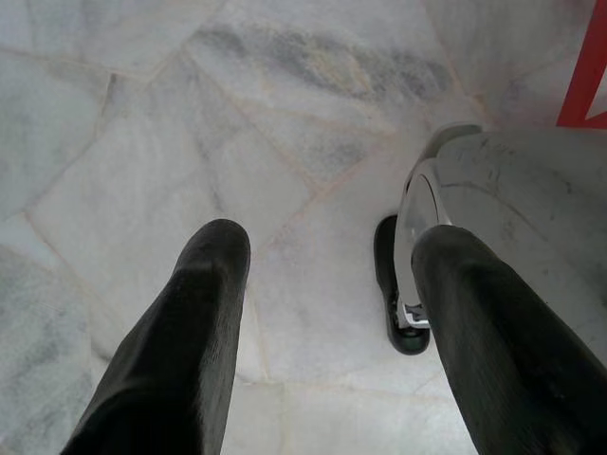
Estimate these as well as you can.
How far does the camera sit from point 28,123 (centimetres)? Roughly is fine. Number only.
64
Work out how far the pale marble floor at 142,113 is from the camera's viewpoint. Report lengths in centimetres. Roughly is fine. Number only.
62
